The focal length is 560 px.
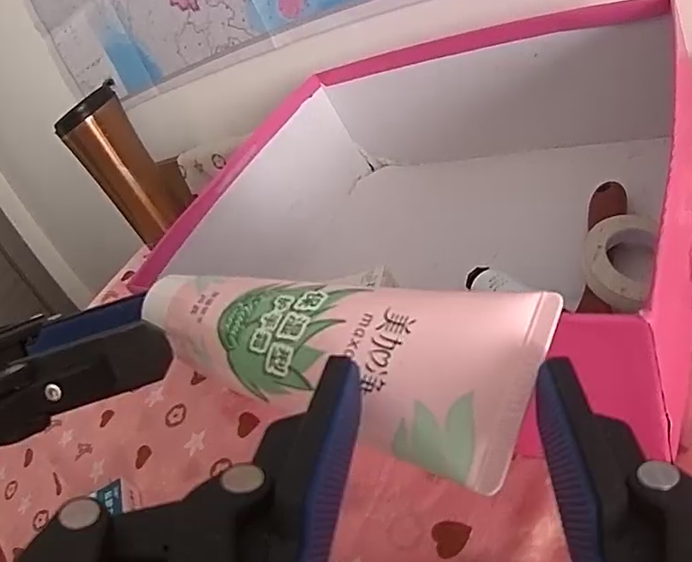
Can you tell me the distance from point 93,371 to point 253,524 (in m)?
0.10

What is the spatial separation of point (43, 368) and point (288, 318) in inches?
3.00

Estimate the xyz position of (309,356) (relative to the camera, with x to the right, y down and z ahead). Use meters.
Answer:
(-0.010, 0.020, 0.146)

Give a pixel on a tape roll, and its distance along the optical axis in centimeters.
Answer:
(614, 255), 26.8 centimeters

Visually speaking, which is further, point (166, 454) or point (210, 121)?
point (210, 121)

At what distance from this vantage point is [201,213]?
367mm

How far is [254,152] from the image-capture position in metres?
0.40

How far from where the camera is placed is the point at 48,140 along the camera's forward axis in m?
0.98

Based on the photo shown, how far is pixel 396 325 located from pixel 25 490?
441 mm

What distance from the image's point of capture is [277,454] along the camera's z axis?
0.299 feet

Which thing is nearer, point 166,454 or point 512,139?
point 166,454

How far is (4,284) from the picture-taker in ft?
4.42

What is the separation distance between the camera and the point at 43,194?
1.21 m

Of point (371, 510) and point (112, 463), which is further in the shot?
point (112, 463)

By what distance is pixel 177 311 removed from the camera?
0.19 metres

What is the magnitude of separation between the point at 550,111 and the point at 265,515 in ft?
1.16

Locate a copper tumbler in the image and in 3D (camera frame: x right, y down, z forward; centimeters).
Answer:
(114, 172), at (-26.4, -11.5, 58.1)

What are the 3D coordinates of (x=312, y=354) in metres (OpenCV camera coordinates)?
(-0.009, 0.019, 0.146)

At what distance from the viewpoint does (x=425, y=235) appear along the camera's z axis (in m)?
0.39

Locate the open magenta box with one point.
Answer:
(682, 208)
